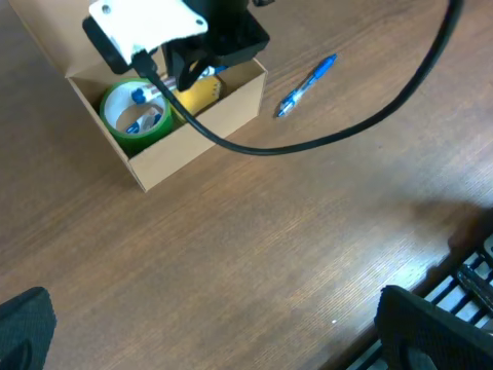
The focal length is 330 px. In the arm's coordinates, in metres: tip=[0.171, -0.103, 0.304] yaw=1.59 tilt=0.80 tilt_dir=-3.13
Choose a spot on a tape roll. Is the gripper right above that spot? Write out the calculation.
Tape roll: at (117, 103)
Where the gripper would land: (216, 305)
Error right in the picture ≈ -0.137 m
Error up in the picture ≈ 0.257 m
Picture right, in the arm's axes = (cos(yaw), sin(yaw)) = (cos(1.59), sin(1.59)) = (-0.019, 1.000)
Picture up, in the arm's axes = (-sin(yaw), cos(yaw)) = (-1.000, -0.019)
Move = error right × picture right + error up × picture up = -0.137 × (-0.019, 1.000) + 0.257 × (-1.000, -0.019) = (-0.254, -0.142) m
Target = tip + move = (0.171, -0.103) + (-0.254, -0.142) = (-0.083, -0.245) m
Distance to move = √((-0.254)² + (-0.142)²) = 0.291 m
Lined up (within 0.02 m)? 0.291 ≥ 0.02, so no
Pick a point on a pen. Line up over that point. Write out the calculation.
Pen: at (291, 101)
Where the gripper would land: (216, 305)
Error right in the picture ≈ 0.104 m
Error up in the picture ≈ 0.275 m
Picture right, in the arm's axes = (cos(yaw), sin(yaw)) = (cos(1.59), sin(1.59)) = (-0.019, 1.000)
Picture up, in the arm's axes = (-sin(yaw), cos(yaw)) = (-1.000, -0.019)
Move = error right × picture right + error up × picture up = 0.104 × (-0.019, 1.000) + 0.275 × (-1.000, -0.019) = (-0.277, 0.099) m
Target = tip + move = (0.171, -0.103) + (-0.277, 0.099) = (-0.106, -0.004) m
Distance to move = √((-0.277)² + 0.099²) = 0.294 m
Already lined up (within 0.02 m)? 0.294 ≥ 0.02, so no
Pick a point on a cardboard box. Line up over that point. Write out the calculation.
Cardboard box: at (52, 16)
Where the gripper would land: (216, 305)
Error right in the picture ≈ -0.193 m
Error up in the picture ≈ 0.314 m
Picture right, in the arm's axes = (cos(yaw), sin(yaw)) = (cos(1.59), sin(1.59)) = (-0.019, 1.000)
Picture up, in the arm's axes = (-sin(yaw), cos(yaw)) = (-1.000, -0.019)
Move = error right × picture right + error up × picture up = -0.193 × (-0.019, 1.000) + 0.314 × (-1.000, -0.019) = (-0.310, -0.199) m
Target = tip + move = (0.171, -0.103) + (-0.310, -0.199) = (-0.139, -0.302) m
Distance to move = √((-0.310)² + (-0.199)²) = 0.368 m
Already lined up (within 0.02 m)? 0.368 ≥ 0.02, so no
